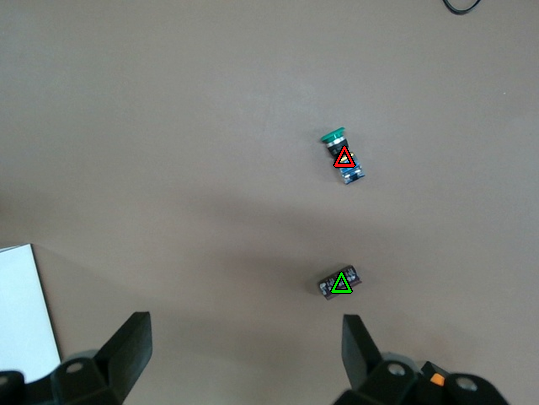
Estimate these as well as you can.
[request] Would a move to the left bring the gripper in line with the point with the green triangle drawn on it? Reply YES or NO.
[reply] NO
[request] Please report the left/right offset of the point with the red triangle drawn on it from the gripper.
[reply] Right: 0.118 m
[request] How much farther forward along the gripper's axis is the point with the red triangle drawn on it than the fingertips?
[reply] 0.311 m
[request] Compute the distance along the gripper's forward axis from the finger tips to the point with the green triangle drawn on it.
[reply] 0.329 m
